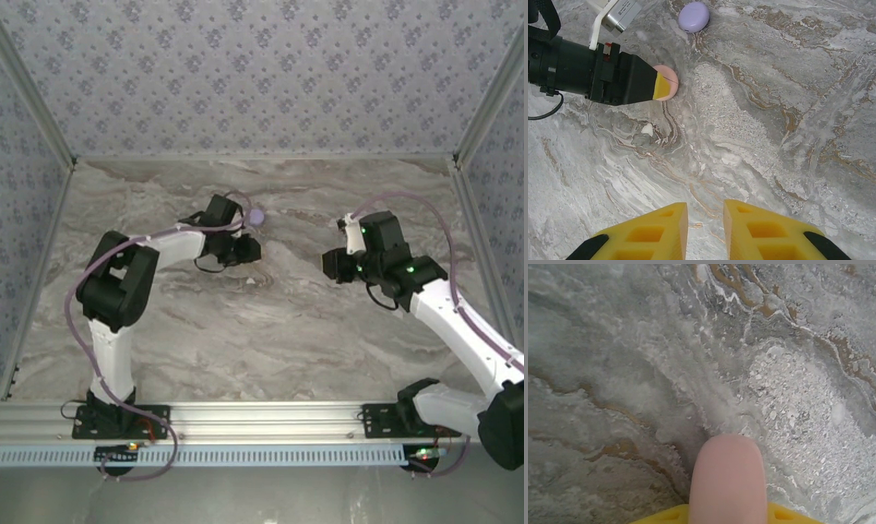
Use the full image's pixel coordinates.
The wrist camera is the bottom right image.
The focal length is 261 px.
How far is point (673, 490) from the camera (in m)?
0.097
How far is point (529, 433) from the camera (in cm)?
7.1
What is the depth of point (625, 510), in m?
0.088
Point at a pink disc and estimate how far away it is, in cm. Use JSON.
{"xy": [726, 493], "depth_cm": 6.2}
